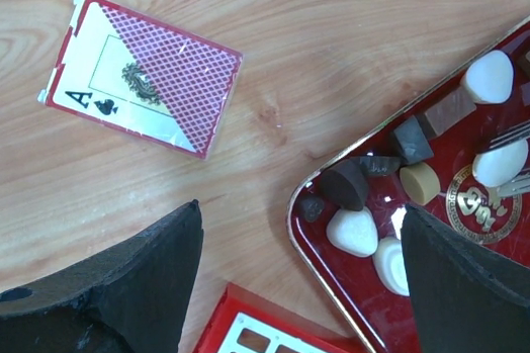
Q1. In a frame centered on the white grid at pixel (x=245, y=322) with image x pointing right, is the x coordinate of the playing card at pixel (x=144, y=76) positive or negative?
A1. negative

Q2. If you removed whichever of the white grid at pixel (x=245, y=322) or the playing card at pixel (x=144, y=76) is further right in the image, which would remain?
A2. the playing card

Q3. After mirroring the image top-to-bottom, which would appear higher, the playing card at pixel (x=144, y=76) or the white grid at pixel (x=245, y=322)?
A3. the white grid

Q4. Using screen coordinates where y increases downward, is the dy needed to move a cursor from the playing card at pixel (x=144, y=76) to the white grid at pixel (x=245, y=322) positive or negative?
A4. positive

